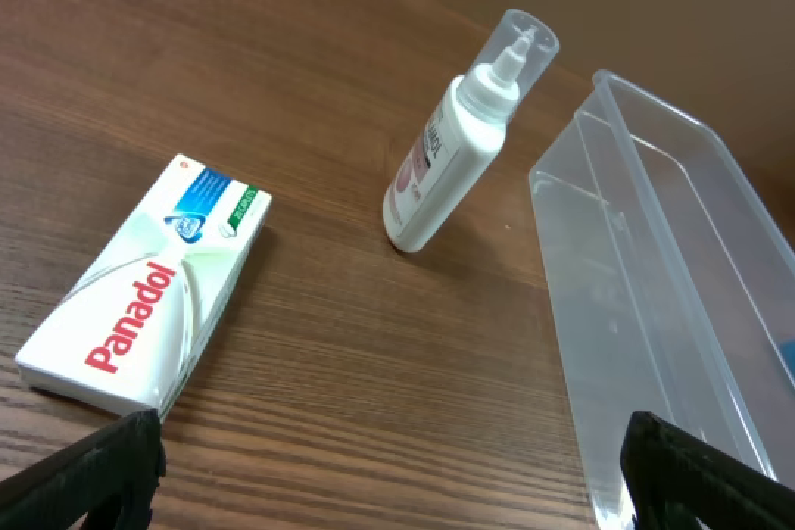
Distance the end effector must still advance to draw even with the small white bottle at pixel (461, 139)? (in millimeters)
167 mm

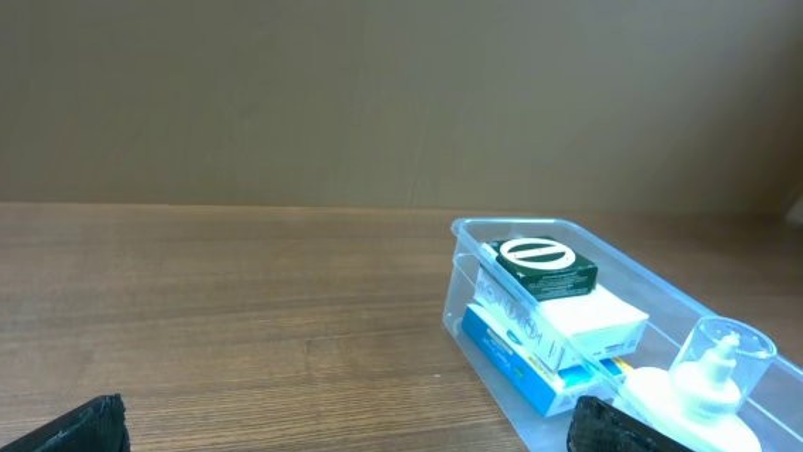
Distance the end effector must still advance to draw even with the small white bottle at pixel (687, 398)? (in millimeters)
95 mm

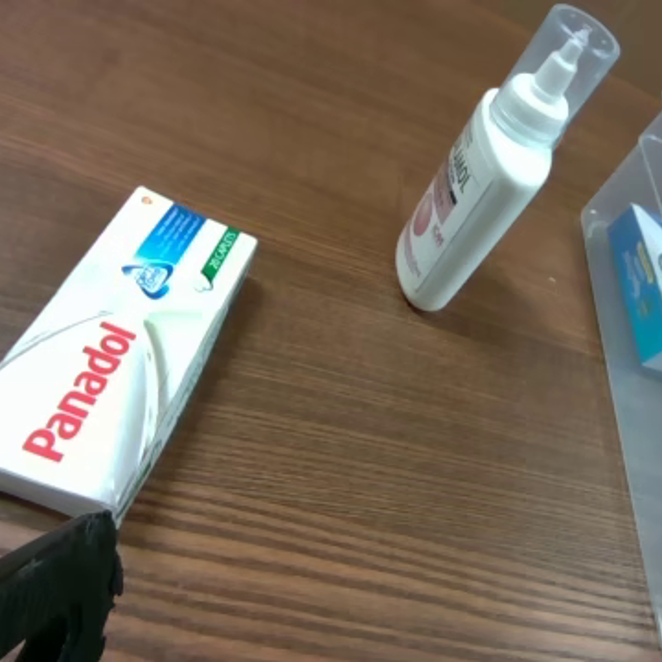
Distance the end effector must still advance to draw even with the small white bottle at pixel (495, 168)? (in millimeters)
166 mm

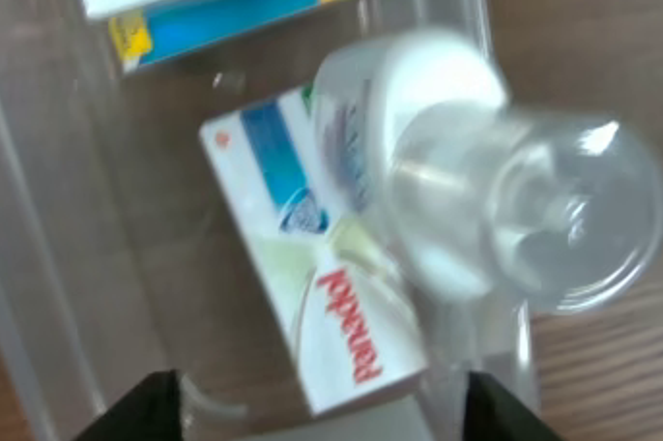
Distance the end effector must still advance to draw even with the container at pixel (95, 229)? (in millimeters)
147 mm

